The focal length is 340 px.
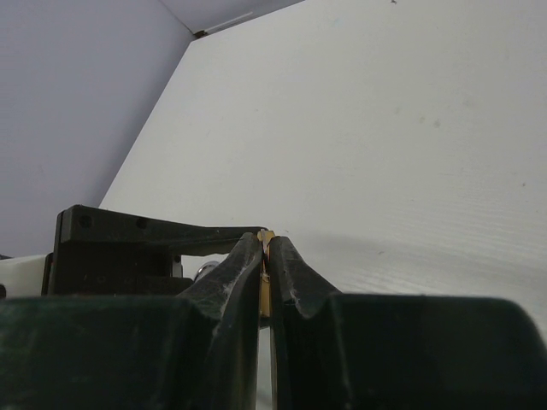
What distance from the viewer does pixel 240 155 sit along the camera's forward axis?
474 mm

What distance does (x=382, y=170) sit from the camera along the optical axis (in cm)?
32.5

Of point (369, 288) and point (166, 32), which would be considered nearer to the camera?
point (369, 288)

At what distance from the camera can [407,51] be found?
14.82 inches

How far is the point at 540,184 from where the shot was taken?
0.240 metres

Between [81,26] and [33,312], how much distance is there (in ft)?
2.671

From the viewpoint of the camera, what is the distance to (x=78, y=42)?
0.667 meters

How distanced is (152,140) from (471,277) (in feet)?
2.014

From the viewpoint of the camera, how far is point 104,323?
32mm

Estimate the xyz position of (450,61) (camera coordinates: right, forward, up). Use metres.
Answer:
(0.181, 0.334, 0.141)

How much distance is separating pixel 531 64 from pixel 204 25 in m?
0.714

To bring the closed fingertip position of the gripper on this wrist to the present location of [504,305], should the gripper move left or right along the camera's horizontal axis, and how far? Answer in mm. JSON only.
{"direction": "right", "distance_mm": 27}

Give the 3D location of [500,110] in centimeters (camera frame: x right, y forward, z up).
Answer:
(19.5, 28.2, 7.8)

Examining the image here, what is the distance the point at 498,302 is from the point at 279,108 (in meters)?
0.459

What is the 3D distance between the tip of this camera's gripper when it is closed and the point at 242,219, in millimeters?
266

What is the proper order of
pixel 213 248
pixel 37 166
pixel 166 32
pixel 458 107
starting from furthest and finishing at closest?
pixel 166 32 → pixel 37 166 → pixel 458 107 → pixel 213 248

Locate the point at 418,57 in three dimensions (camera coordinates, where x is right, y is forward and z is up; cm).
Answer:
(16.0, 36.2, 15.8)

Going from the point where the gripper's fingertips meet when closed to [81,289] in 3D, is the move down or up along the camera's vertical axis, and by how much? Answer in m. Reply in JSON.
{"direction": "down", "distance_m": 0.032}

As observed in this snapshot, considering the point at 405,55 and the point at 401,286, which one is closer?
the point at 401,286

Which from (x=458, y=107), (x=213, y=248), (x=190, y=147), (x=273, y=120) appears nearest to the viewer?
(x=213, y=248)

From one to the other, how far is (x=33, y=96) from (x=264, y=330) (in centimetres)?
62.7

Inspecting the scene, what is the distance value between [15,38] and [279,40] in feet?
1.560

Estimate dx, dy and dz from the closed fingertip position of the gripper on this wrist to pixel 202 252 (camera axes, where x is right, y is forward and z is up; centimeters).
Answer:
(-4.6, 8.8, -1.7)

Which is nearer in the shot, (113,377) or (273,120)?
(113,377)

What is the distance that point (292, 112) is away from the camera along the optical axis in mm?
449

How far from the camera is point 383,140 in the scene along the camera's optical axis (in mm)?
341

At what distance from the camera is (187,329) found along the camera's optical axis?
0.032 metres
